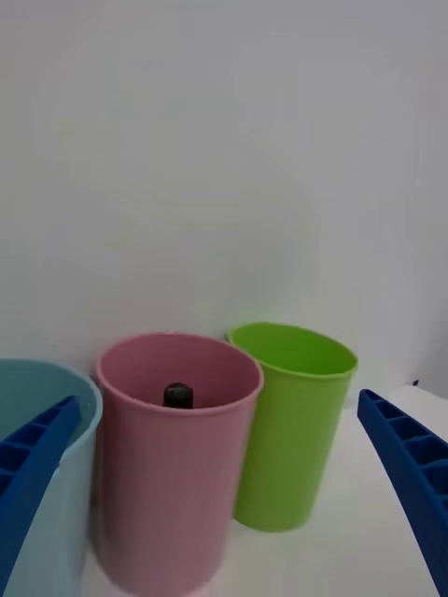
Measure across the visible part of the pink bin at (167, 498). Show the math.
Physical size ≈ 13.3 cm
Edges: (99, 465), (239, 465)
Size in pixels = 239 - 99 = 140 px
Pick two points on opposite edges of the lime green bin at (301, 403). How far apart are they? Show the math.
Physical size ≈ 25.8 cm
Edges: (292, 326), (298, 525)
Size in pixels = √((298 - 292)² + (525 - 326)²) = 199 px
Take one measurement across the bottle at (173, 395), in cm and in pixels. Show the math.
Physical size ≈ 2.9 cm
Edges: (164, 395), (192, 395)
Size in pixels = 192 - 164 = 28 px
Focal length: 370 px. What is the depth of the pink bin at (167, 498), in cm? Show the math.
Depth = focal length × physical size / size in pixels = 370 × 13.3 / 140 = 35.1 cm
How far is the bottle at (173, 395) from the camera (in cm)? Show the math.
Depth = focal length × physical size / size in pixels = 370 × 2.9 / 28 = 38.3 cm
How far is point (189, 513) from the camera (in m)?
0.33
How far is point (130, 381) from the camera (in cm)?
40.2
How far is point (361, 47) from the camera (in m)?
0.48
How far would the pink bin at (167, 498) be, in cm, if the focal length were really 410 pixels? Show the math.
Depth = focal length × physical size / size in pixels = 410 × 13.3 / 140 = 39.0 cm
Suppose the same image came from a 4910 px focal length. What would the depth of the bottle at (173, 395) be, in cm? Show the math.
Depth = focal length × physical size / size in pixels = 4910 × 2.9 / 28 = 508.5 cm
